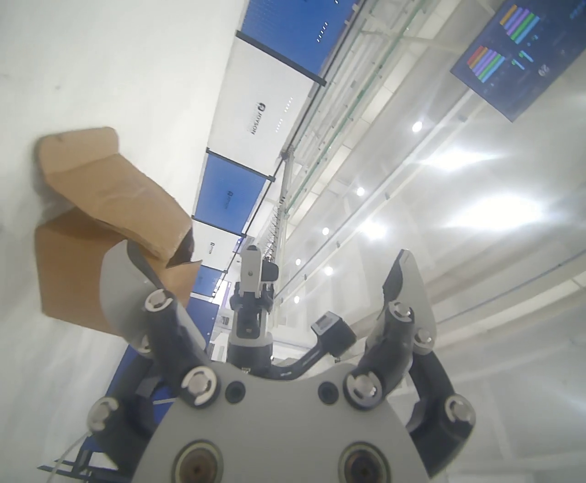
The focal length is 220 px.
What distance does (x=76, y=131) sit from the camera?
130 millimetres

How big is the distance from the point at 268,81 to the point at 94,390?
314.6 cm

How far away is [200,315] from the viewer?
2.232ft

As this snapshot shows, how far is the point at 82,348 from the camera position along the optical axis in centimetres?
25.8

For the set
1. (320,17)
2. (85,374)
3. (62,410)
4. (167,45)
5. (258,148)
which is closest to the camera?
(167,45)

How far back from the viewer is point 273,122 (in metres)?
2.910

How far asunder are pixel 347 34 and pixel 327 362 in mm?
8205

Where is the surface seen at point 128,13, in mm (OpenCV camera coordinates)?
(-102, -148, 126)

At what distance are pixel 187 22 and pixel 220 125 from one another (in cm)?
327.3

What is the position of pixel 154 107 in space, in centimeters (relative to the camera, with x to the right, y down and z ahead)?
(-13.5, -13.9, 21.9)

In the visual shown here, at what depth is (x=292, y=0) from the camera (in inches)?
81.28

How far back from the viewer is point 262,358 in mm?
252

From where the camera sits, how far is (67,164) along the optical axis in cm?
13.2

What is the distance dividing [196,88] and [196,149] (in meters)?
0.167

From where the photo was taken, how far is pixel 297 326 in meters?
8.103

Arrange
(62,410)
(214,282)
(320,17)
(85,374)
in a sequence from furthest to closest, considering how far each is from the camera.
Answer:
(214,282), (320,17), (85,374), (62,410)

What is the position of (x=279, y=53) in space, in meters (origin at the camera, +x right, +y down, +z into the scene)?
(-0.058, -2.133, 2.400)

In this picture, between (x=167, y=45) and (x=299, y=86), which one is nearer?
(x=167, y=45)

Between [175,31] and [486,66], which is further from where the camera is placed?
[486,66]

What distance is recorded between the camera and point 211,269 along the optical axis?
5.187 metres

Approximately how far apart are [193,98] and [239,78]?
295.3 cm

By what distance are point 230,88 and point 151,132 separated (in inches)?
123.06

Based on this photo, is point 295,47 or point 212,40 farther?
point 295,47
